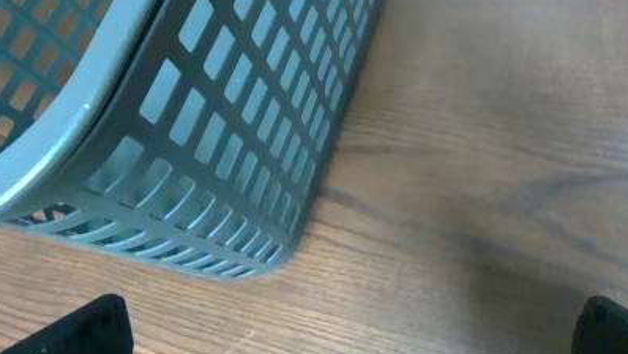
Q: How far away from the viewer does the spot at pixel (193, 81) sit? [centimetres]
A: That's 22.7 centimetres.
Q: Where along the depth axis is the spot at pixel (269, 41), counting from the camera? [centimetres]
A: The depth is 28.5 centimetres.
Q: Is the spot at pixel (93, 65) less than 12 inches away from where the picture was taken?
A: yes
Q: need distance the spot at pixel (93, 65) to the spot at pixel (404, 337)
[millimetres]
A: Just about 288 millimetres.
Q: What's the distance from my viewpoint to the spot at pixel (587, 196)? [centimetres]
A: 36.2 centimetres from the camera.
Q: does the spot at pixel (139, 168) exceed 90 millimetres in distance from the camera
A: yes
